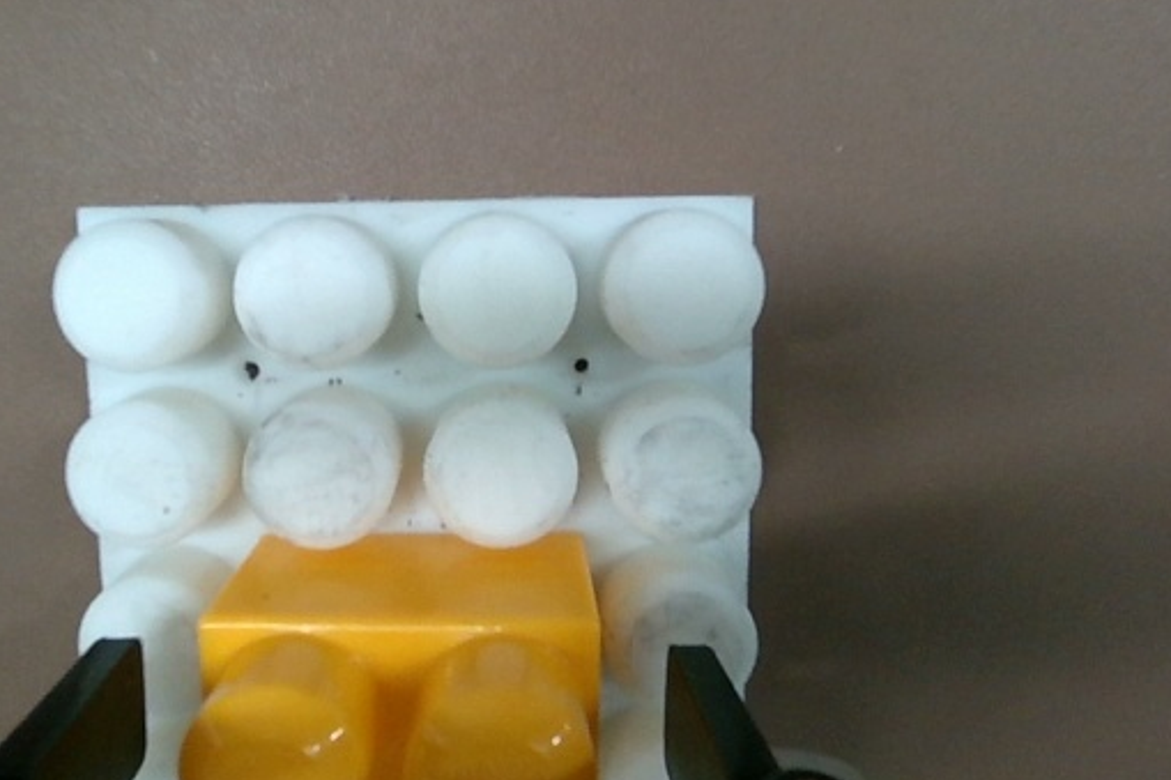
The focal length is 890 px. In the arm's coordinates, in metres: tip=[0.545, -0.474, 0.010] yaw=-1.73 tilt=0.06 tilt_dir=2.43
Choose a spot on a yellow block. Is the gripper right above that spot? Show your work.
Yellow block: pixel (419, 670)
Where the gripper would land: (409, 662)
Error right in the picture ~ 0.005 m
Error up in the picture ~ 0.009 m
Picture right, in the arm's axes = (cos(yaw), sin(yaw)) = (cos(-1.73), sin(-1.73)) = (-0.159, -0.987)
Picture up, in the arm's axes = (-sin(yaw), cos(yaw)) = (0.987, -0.159)
Move = error right * picture right + error up * picture up = 0.005 * (-0.159, -0.987) + 0.009 * (0.987, -0.159) = (0.008, -0.006) m
Goal = tip + move = (0.545, -0.474) + (0.008, -0.006) = (0.553, -0.480) m
Length of the move = sqrt(0.008**2 + (-0.006)**2) = 0.010 m
Lined up (within 0.02 m)? 0.010 < 0.02, so yes
